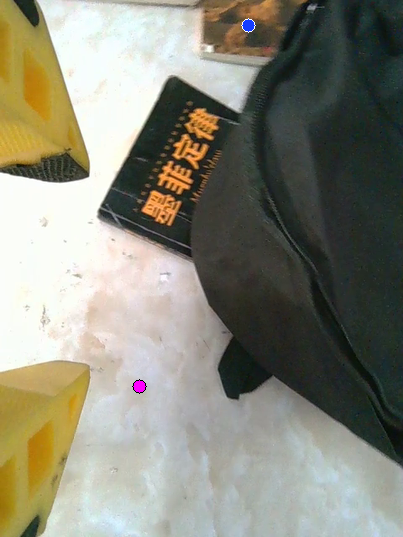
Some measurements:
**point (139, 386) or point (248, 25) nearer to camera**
point (139, 386)

